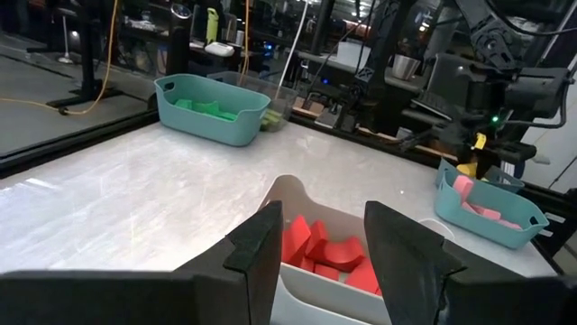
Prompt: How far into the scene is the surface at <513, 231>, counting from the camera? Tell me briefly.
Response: Around 1.6 ft.

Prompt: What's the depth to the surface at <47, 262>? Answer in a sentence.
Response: It's about 0.8 ft away.

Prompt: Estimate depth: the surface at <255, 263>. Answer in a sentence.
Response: It's roughly 0.2 ft from the lens.

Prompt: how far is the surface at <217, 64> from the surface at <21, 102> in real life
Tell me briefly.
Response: Close to 6.2 ft.

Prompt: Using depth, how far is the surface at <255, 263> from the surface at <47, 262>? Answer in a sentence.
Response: My estimate is 1.0 ft.

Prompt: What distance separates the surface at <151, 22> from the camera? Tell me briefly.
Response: Roughly 8.6 ft from the viewpoint.

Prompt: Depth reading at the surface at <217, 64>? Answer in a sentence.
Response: It's about 7.9 ft away.

